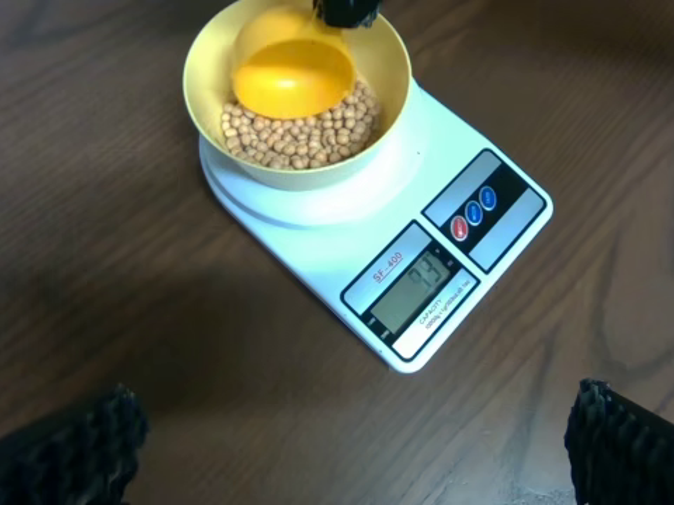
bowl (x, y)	column 305, row 140
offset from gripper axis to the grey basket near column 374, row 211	not found
